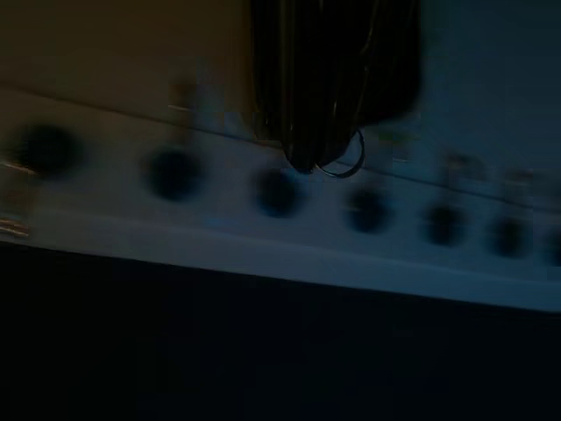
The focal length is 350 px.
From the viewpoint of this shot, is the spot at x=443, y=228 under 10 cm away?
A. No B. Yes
A
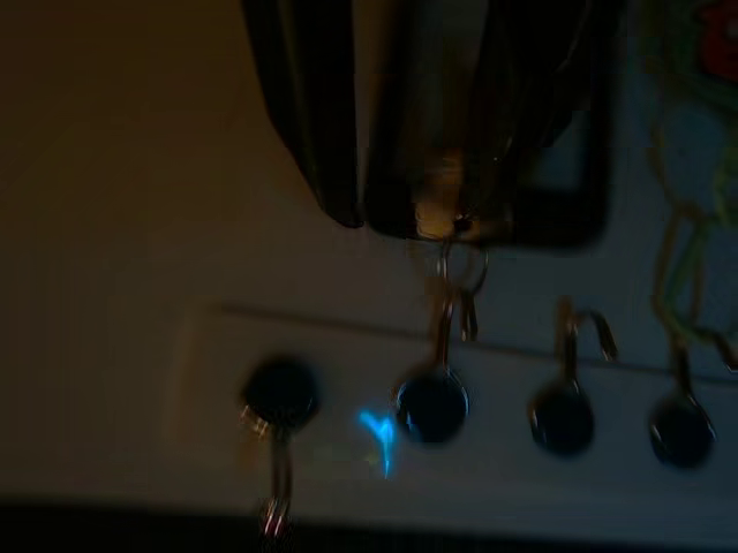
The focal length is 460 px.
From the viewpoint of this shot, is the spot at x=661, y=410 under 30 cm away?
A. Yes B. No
A
